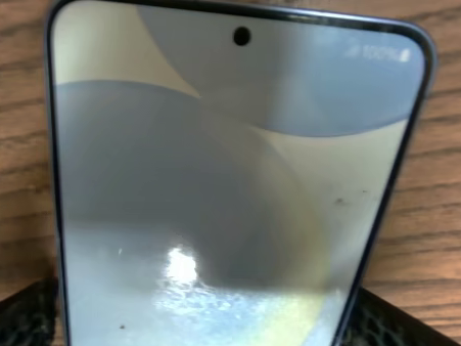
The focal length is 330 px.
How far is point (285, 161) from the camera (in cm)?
7.6
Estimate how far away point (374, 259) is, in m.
0.090
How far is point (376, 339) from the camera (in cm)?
7.9
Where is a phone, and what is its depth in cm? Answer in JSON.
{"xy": [234, 109], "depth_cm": 7.1}
